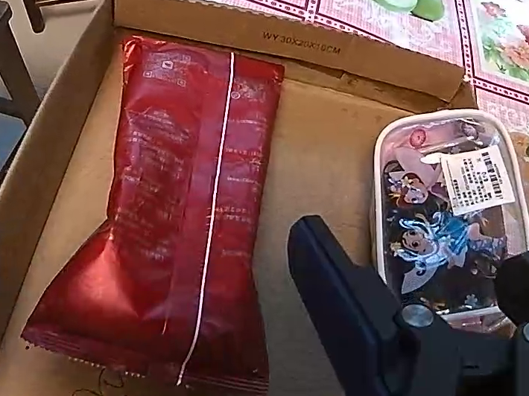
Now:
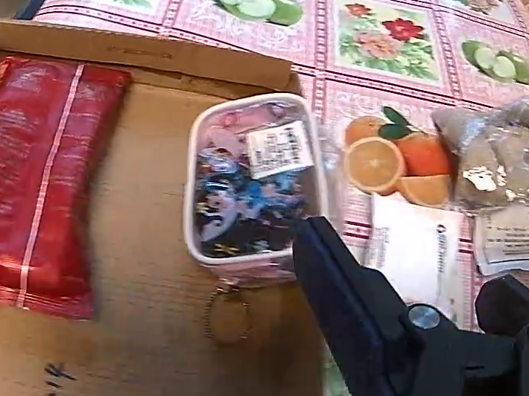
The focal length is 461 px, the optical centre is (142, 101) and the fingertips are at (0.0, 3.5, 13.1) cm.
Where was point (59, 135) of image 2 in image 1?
[222, 149]
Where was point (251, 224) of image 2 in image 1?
[458, 273]
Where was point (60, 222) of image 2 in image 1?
[236, 271]
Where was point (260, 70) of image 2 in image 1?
[432, 75]
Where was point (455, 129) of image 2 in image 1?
out of view
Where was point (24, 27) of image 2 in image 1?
[152, 0]
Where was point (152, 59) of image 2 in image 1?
[312, 51]
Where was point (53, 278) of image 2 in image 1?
[230, 348]
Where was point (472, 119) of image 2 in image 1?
out of view
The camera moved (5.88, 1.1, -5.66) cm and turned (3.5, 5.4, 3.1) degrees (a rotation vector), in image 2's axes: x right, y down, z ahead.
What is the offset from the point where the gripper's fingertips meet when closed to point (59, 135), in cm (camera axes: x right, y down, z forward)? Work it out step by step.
Match in image 1: (222, 149)
Lens distortion: small
Corrected for the turn = (222, 149) rotated by (-3.5, -5.4, -3.1) degrees = (182, 174)
Parallax in x = 182 - 59 = 123 px
Pixels from centre = 182 - 142 = 40 px
Depth = (focal length * move right - pixels from centre * move ahead) / parallax = (461 * 5.88 - 40 * (-5.66)) / 123 = (2710.68 - (-226.4)) / 123 = 2937.08 / 123 = 23.9 cm
Right of the camera = (x - centre x) * depth / focal length = (59 - 142) * 23.9 / 461 = -4.3 cm
Down from the camera = (y - centre y) * depth / focal length = (135 - 101) * 23.9 / 461 = 1.8 cm
Offset = (right, down, depth) - fingertips = (-4.3, 1.8, 23.9) - (0.0, 3.5, 13.1) = (-4.3, -1.7, 10.8) cm
Would the fingertips close on that exact spot? no
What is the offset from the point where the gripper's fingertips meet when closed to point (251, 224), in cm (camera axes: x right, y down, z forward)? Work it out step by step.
Match in image 1: (458, 273)
Lens distortion: too large to triangulate
Depth ~ 19.5 cm
Right of the camera ~ 4.8 cm
Down from the camera ~ 5.5 cm
Offset = (right, down, depth) - fingertips = (4.8, 5.5, 19.5) - (0.0, 3.5, 13.1) = (4.8, 2.0, 6.4) cm
Would the fingertips close on that exact spot? no
